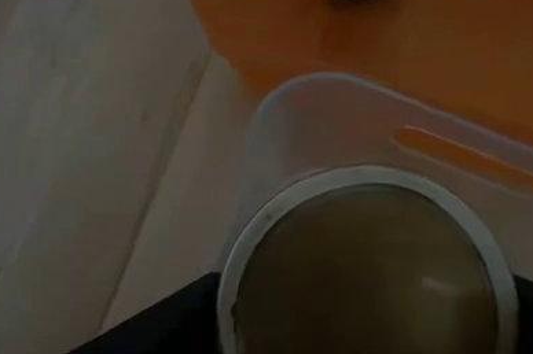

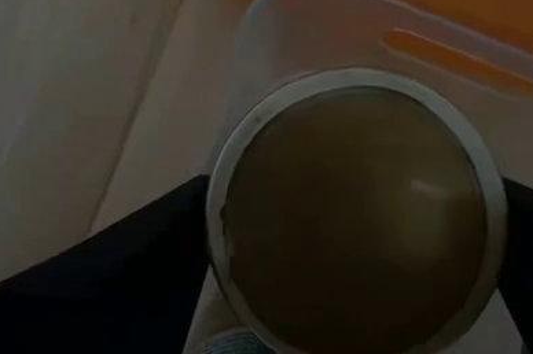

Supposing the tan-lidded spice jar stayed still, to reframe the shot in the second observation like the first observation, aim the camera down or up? up
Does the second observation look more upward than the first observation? no
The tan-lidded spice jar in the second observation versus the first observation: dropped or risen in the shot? risen
